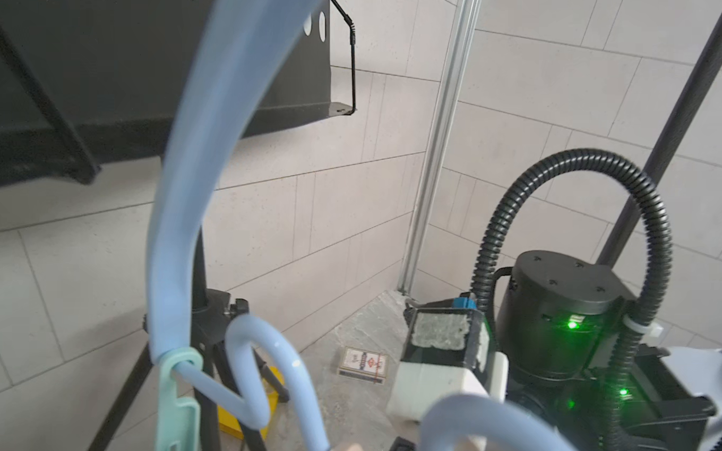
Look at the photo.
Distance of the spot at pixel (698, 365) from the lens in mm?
207

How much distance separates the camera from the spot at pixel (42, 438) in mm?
369

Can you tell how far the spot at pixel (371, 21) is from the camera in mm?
561

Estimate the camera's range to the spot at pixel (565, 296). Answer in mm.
181

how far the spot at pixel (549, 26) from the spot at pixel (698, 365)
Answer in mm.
659

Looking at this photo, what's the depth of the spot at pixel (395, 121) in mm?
694

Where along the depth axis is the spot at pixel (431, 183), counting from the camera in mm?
866

